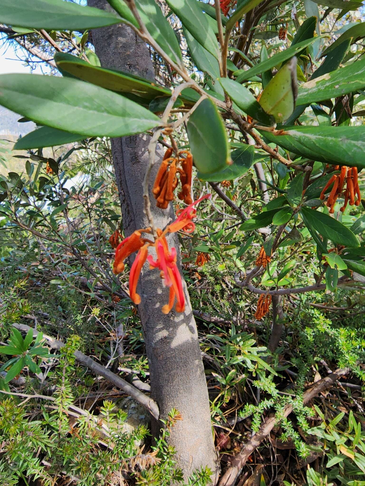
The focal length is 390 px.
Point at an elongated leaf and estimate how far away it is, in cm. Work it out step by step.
Location: (109, 77)
Endpoints: (54, 59), (170, 95)
Apparent span = sqrt((170 - 54)^2 + (95 - 59)^2) = 121 px
Actual span: about 5.5 cm
Distance = focal length * actual span / apparent span = 390 * 5.5 / 121 = 17.7 cm
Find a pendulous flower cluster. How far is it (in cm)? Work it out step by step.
Location: (161, 257)
Endpoints: (137, 304), (207, 194)
Apparent span = sqrt((207 - 137)^2 + (304 - 194)^2) = 130 px
Actual span: about 6.6 cm
Distance = focal length * actual span / apparent span = 390 * 6.6 / 130 = 19.8 cm
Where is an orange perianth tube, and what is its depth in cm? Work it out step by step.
Location: (136, 273)
Endpoints: (132, 301), (144, 245)
Apparent span = sqrt((144 - 132)^2 + (301 - 245)^2) = 57 px
Actual span: about 2.9 cm
Distance = focal length * actual span / apparent span = 390 * 2.9 / 57 = 19.8 cm
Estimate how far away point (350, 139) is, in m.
0.183
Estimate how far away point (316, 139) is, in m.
0.197
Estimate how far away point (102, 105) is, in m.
0.159
